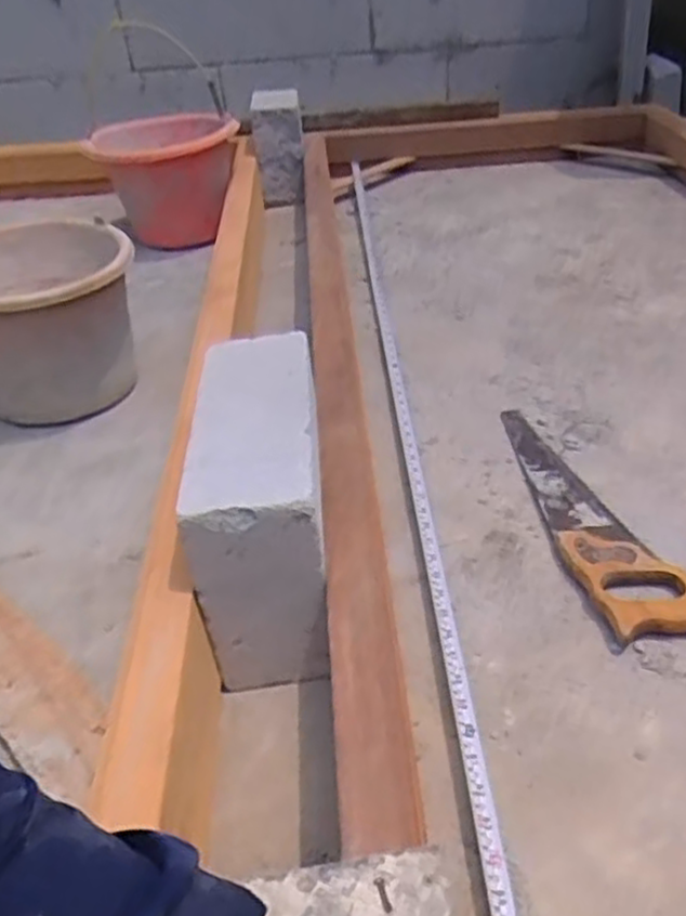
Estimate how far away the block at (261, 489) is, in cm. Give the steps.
Opposite edges: (237, 338), (257, 689)
Physical size ~ 32.3 cm
Size in pixels = sqrt((257 - 237)**2 + (689 - 338)**2) = 352 px
Focal length ~ 780 px
Distance = focal length * physical size / size in pixels = 780 * 32.3 / 352 = 71.6 cm
